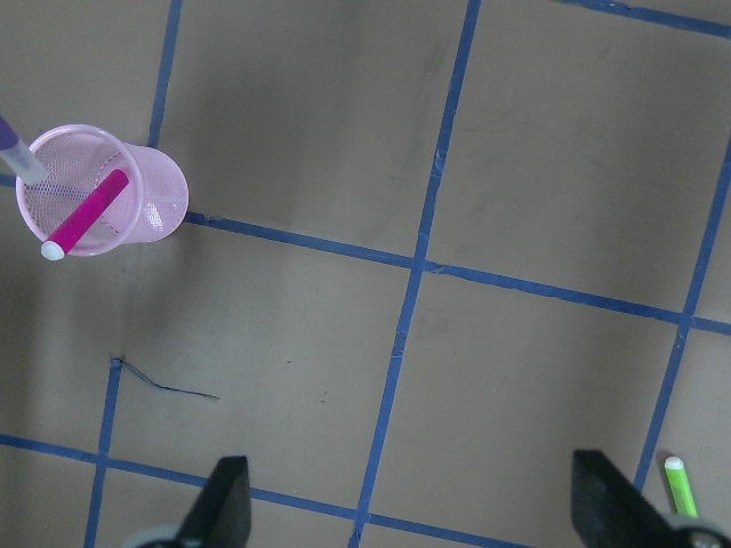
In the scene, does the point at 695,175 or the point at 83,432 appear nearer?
the point at 695,175

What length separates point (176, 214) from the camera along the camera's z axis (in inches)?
17.05

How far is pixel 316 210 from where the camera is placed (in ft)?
1.502

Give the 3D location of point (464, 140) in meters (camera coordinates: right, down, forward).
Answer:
(0.081, -0.112, 0.448)

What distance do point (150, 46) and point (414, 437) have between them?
1.341ft

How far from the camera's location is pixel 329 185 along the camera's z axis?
45.5cm

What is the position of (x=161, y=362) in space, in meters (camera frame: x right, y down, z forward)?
(-0.186, 0.080, 0.478)

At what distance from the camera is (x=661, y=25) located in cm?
43.2

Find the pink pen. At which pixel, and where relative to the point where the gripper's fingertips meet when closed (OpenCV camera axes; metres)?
[86,212], offset (-0.206, -0.100, 0.205)

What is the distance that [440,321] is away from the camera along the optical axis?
466 millimetres

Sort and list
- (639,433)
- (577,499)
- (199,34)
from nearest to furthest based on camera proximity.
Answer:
(577,499), (199,34), (639,433)

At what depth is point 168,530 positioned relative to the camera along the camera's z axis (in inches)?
19.58

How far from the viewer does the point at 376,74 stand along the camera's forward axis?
443mm

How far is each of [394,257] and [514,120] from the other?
15.2cm

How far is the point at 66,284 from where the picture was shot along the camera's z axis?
472 millimetres

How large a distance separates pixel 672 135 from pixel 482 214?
16.9 cm

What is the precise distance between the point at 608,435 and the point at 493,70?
0.334m

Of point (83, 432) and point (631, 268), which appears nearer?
point (631, 268)

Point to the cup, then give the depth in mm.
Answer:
(154, 194), 382 mm
